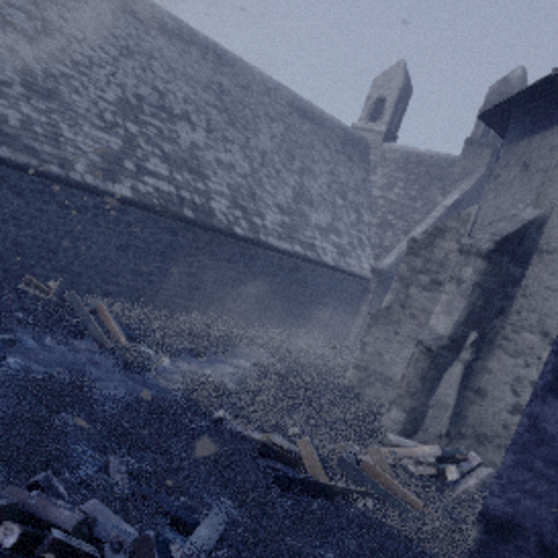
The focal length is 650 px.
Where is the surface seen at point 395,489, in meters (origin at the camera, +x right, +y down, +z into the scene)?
(1.50, 2.84, 9.03)

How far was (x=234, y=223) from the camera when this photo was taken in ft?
59.8

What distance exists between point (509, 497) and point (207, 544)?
12.5 feet

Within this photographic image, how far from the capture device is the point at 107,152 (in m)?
15.1

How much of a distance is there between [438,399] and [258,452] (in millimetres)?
4823

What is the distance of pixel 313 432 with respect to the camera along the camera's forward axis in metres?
10.5

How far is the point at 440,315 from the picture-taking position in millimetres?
12277

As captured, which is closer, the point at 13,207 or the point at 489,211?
the point at 13,207

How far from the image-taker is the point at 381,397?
15.7m

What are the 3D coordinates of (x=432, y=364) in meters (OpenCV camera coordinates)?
(2.57, 1.51, 11.91)

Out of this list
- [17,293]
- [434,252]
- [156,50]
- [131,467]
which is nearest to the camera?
[131,467]

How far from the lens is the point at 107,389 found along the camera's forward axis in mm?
9776

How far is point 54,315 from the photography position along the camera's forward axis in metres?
11.7

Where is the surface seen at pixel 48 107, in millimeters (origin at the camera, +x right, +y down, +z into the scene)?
(-5245, -3862, 14225)

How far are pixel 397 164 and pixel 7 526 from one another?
2849 cm

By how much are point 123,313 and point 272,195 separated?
8529 mm

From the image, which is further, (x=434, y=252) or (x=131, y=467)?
(x=434, y=252)

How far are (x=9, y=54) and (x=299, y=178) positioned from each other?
38.6ft

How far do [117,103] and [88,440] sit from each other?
11622 mm

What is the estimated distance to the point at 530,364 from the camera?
12.1 meters

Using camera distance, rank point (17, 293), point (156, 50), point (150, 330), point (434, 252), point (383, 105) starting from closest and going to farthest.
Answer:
point (17, 293) < point (150, 330) < point (434, 252) < point (156, 50) < point (383, 105)

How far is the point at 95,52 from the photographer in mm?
17250

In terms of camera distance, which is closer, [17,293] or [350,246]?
[17,293]
